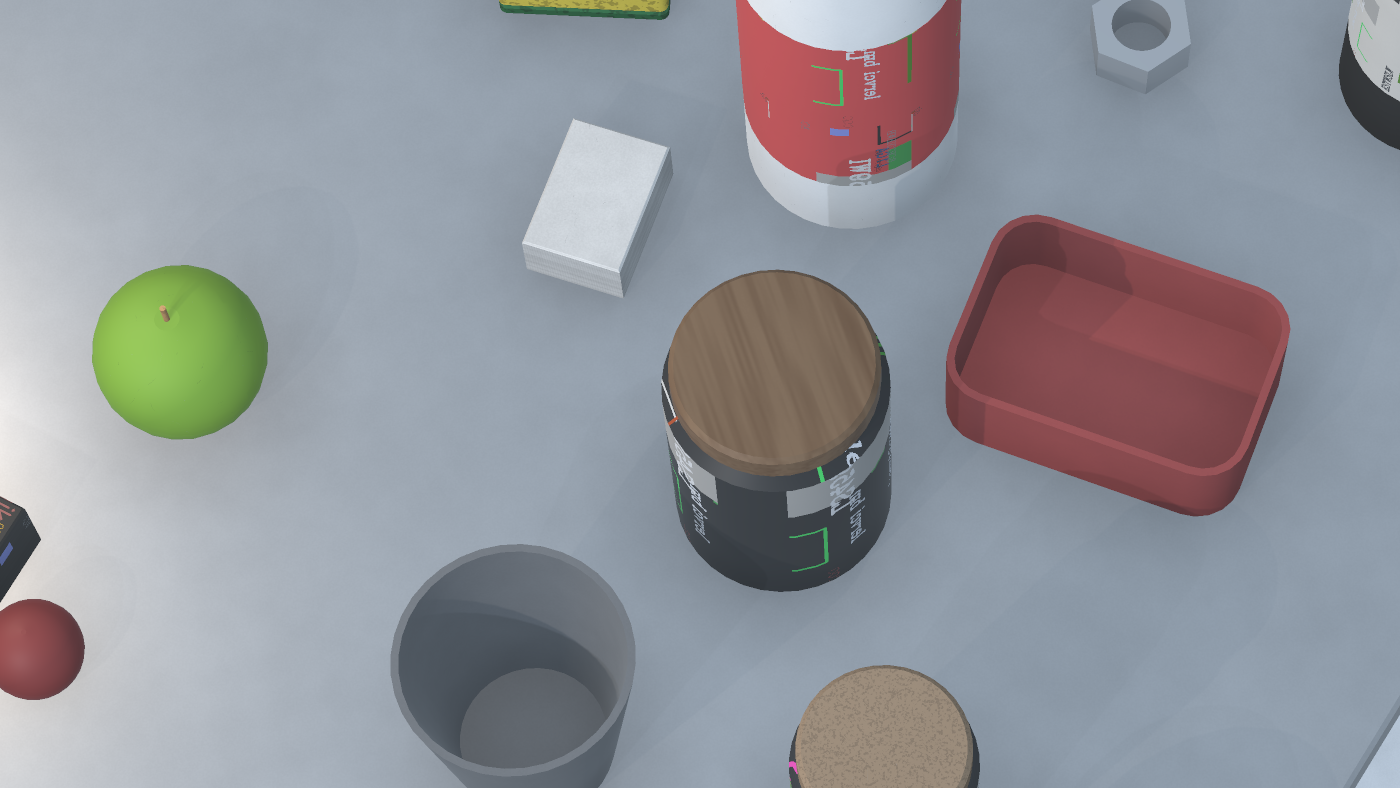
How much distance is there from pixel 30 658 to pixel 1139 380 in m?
0.46

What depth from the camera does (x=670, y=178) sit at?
5.527 feet

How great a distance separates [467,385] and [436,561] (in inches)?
3.05

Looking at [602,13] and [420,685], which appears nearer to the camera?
[420,685]

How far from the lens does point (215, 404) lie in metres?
1.61

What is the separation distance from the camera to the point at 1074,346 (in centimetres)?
164.6

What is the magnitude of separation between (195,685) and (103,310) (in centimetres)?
15.5

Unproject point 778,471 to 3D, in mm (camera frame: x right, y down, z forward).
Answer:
(29, 29, 1500)

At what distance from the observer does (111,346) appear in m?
1.61

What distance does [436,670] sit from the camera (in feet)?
5.09

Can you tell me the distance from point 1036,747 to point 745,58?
11.55 inches

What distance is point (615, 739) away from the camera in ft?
5.04

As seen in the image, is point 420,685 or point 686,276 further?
point 686,276

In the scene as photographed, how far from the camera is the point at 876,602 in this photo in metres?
1.61

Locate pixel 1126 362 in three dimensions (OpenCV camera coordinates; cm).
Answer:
(17.3, -1.3, 164.2)

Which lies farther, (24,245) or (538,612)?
(24,245)

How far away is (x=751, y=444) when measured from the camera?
149.6 centimetres
